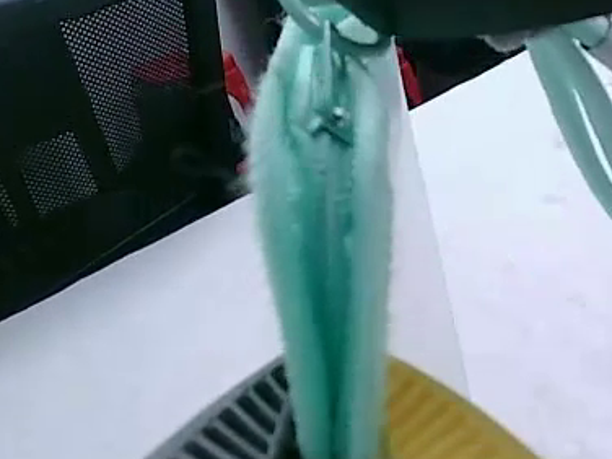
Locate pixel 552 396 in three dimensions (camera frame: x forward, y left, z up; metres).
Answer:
(0.326, -0.112, -0.076)

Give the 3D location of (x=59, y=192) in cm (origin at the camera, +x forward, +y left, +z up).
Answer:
(61.6, 19.7, 3.0)

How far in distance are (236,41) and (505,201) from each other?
5.572 ft

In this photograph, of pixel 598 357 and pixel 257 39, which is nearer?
pixel 598 357

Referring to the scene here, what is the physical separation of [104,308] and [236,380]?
13.1 cm

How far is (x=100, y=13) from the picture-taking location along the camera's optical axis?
543 millimetres

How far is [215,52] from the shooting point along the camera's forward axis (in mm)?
647

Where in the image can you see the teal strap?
(583, 131)

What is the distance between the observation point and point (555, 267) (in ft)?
1.334

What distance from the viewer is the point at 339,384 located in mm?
119

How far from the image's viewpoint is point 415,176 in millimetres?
537

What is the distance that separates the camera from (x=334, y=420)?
0.118 m

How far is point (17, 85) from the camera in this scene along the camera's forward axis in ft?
1.755

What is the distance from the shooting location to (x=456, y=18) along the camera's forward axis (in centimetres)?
12.9

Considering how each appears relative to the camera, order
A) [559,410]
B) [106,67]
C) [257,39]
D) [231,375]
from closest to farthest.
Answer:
[559,410] → [231,375] → [106,67] → [257,39]

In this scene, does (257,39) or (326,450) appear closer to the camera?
(326,450)

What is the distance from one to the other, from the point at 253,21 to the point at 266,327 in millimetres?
1771

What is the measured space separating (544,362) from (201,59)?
41.3 cm
